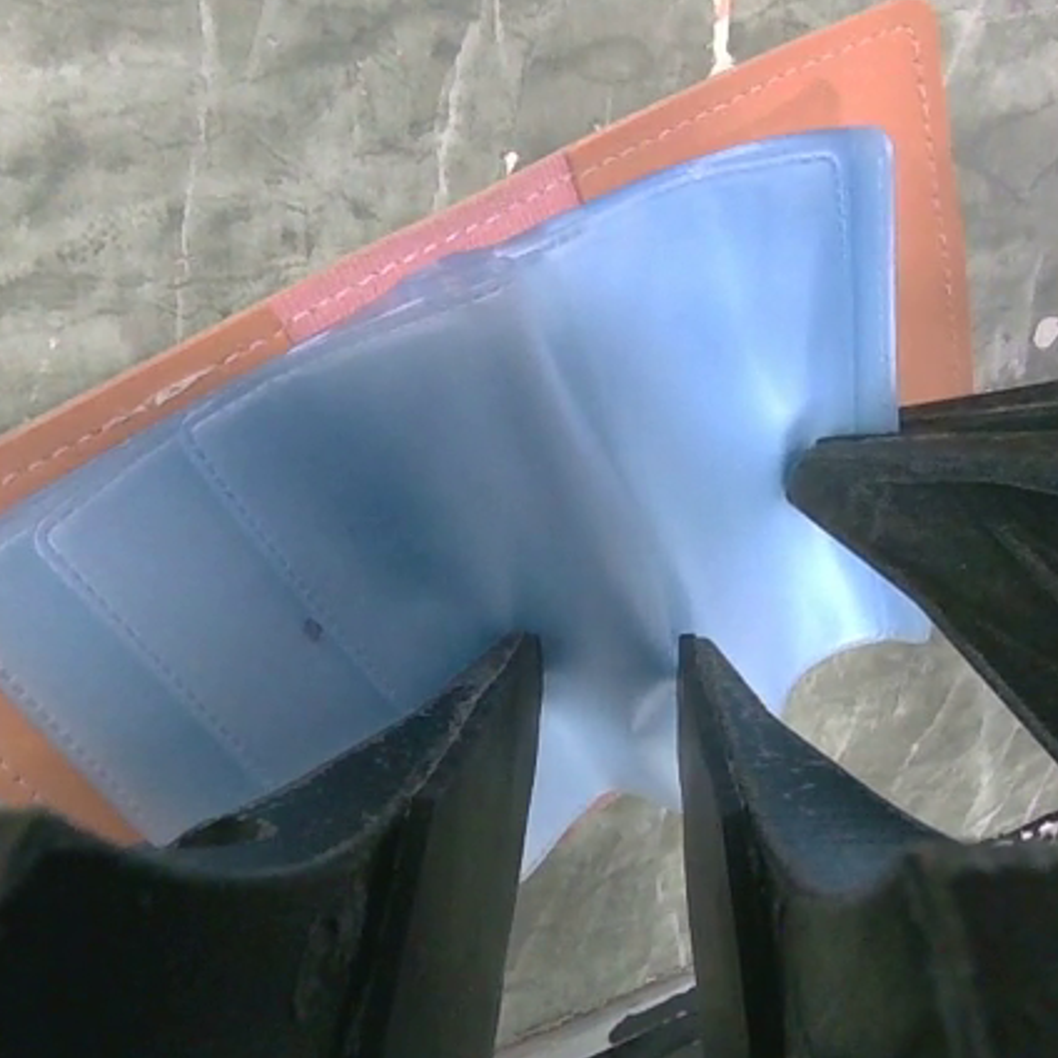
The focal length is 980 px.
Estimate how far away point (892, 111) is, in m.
0.152
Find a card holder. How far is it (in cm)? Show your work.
Pixel: (542, 445)
Edges: (102, 790), (892, 341)
Size in pixels = √((892 - 102)² + (790 - 341)²) = 909 px
Actual size ≈ 13.1 cm
Distance = focal length × actual size / size in pixels = 980 × 13.1 / 909 = 14.1 cm
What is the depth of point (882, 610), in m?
0.180
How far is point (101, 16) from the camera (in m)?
0.100
